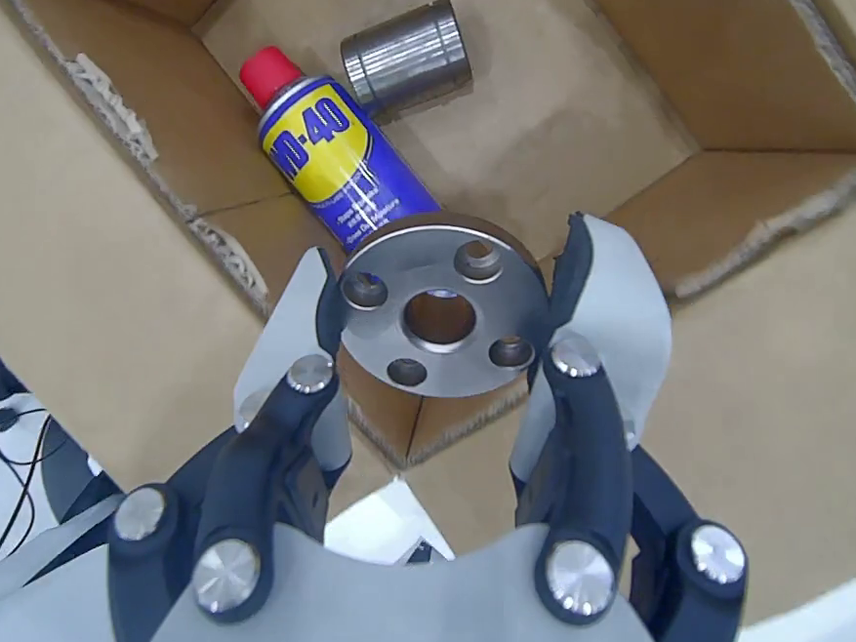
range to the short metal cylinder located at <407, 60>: 27.3 cm
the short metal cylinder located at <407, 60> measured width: 7.3 cm
